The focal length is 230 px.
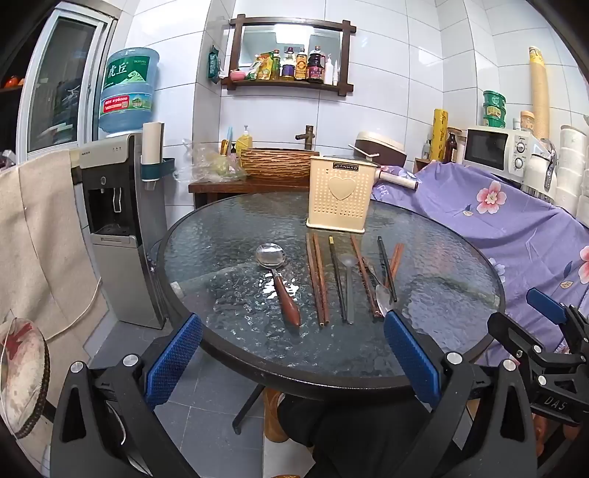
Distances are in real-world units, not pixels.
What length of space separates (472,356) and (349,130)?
1.35m

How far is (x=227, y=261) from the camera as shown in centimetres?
35.1

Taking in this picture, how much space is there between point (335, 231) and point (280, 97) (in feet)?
3.53

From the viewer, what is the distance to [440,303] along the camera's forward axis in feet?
0.90

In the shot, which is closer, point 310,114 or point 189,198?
point 189,198

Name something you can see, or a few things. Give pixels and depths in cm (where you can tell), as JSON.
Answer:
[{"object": "round glass table", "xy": [228, 348]}, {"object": "water dispenser", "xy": [118, 220]}, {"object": "black chopstick", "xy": [337, 278], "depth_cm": 32.3}, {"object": "wall shelf", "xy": [291, 55], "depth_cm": 94.5}, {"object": "microwave", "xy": [497, 149]}]

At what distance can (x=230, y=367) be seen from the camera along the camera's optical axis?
7.82 inches

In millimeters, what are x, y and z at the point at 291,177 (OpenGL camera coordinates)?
(-12, 307, -957)

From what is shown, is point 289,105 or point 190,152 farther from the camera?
point 289,105

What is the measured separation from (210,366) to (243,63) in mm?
1665

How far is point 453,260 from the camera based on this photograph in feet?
1.33

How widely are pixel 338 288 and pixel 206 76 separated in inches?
44.59

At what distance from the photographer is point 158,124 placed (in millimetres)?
642

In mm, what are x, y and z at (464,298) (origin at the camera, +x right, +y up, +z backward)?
(279, -83, -287)

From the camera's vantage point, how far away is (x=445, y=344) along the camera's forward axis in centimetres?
20.5

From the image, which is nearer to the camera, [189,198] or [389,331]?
[389,331]

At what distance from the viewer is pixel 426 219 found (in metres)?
0.66

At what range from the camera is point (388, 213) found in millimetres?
670
